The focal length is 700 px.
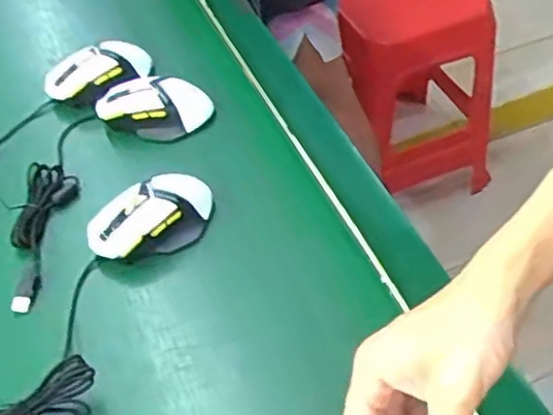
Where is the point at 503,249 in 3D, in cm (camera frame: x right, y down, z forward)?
(12.1, 2.2, 36.9)

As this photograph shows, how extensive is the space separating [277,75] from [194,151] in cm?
16.2

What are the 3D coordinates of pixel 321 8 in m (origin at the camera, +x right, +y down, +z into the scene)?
(0.067, -0.295, 1.040)

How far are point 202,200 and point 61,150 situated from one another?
0.549ft

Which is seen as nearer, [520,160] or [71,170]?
[71,170]

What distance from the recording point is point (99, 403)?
1.805ft

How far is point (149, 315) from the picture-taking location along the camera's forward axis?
60.7 cm

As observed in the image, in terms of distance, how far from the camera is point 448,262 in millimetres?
1435

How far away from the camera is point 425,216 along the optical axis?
4.929 feet

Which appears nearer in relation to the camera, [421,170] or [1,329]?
[1,329]

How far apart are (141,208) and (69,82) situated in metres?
0.219

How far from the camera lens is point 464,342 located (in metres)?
0.356

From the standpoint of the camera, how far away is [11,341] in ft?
1.935

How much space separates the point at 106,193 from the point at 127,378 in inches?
7.94

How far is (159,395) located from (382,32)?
89.5 centimetres

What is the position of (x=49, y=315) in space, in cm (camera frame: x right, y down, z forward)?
(-19.5, 9.3, 61.1)

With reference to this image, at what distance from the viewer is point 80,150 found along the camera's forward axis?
72.7 cm

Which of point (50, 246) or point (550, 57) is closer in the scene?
point (50, 246)

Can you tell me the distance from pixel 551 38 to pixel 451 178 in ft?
2.097

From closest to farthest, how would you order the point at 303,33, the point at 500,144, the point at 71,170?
the point at 71,170 → the point at 303,33 → the point at 500,144

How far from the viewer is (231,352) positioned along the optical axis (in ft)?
1.908

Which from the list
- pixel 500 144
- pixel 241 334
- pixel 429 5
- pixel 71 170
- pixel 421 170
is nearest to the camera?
pixel 241 334

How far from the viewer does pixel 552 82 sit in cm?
183.4
